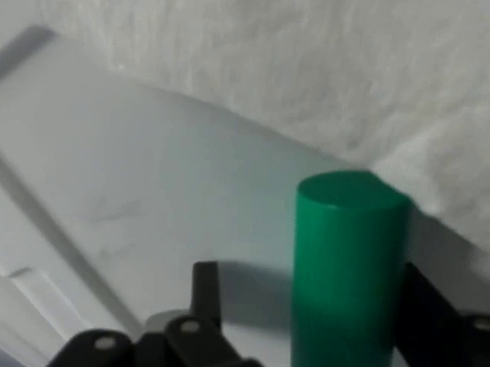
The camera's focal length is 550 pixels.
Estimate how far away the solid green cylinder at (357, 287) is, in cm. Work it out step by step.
Physical span ≈ 2.8 cm
Edge pixels: (291, 284), (400, 290)
Apparent span = √((400 - 291)² + (290 - 284)²) = 109 px
Distance = focal length × physical span / apparent span = 550 × 2.8 / 109 = 14.1 cm
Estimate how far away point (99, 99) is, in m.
0.141
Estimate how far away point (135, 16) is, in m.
0.101
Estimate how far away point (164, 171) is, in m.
0.151
